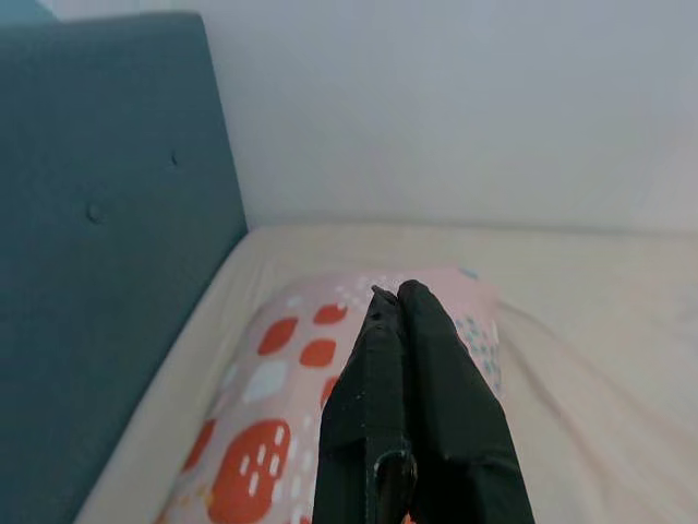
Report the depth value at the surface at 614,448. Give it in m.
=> 0.529 metres
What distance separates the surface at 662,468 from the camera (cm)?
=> 50.7 centimetres
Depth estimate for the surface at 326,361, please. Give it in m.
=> 0.468 metres
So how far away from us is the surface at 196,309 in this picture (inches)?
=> 31.3 inches
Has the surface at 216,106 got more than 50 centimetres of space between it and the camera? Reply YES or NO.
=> YES
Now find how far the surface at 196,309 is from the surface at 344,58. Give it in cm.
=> 53.6 centimetres
